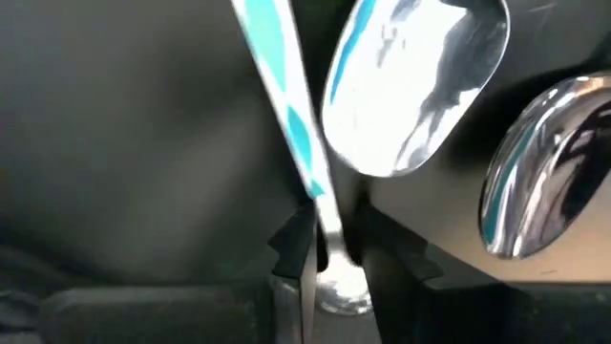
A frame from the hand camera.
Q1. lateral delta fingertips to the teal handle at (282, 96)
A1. left 0.017 m

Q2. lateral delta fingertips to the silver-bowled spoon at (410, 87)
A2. right 0.016 m

